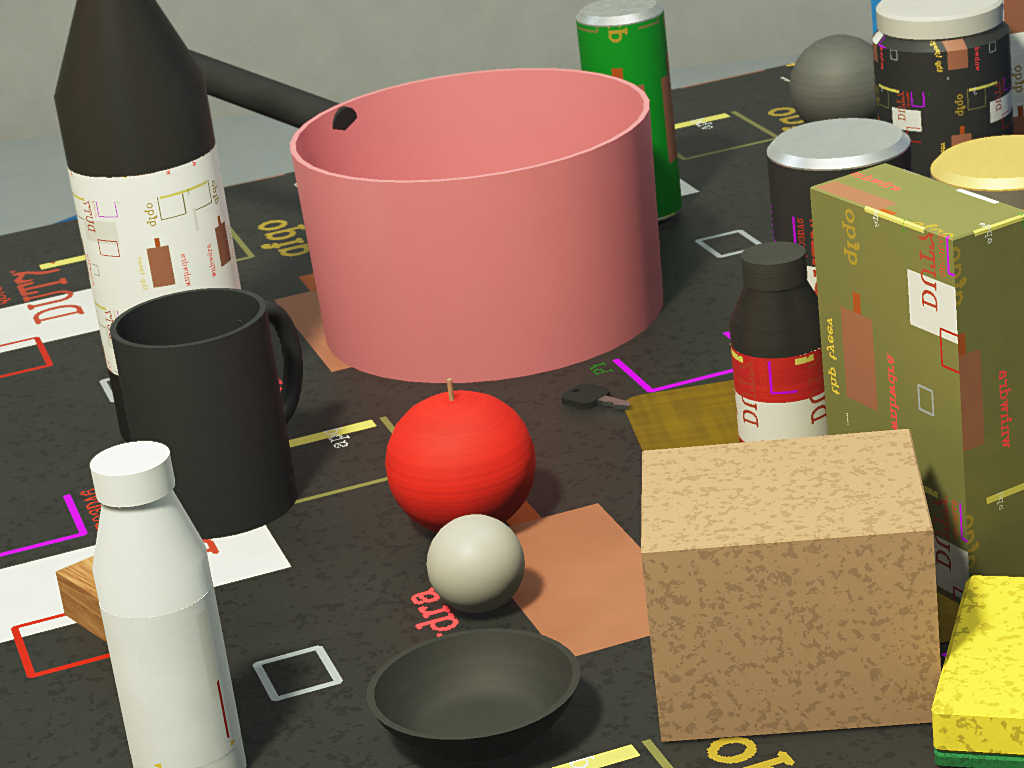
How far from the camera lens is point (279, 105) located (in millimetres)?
1423

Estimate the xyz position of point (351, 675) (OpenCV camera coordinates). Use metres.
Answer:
(-0.068, 0.123, 1.028)

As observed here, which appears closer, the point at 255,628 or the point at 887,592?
the point at 887,592

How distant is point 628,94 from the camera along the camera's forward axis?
1.379m

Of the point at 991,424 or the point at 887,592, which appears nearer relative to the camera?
the point at 887,592

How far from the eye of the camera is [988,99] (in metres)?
1.456

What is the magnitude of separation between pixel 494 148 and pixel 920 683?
603mm

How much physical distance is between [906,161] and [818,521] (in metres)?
0.376

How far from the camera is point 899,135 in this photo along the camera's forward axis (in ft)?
4.111

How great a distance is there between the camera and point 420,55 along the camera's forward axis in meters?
4.206

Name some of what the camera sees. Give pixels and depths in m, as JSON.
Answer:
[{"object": "box", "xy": [931, 349], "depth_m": 0.984}, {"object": "jar", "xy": [943, 73], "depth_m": 1.444}]

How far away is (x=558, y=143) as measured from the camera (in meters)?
1.439

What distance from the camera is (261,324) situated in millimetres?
1150

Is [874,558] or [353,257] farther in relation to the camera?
[353,257]

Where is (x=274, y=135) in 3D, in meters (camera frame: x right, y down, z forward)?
(-0.401, -0.420, 4.117)

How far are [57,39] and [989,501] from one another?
341.0 cm

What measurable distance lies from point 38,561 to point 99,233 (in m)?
0.174

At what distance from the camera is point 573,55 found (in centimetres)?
420.2
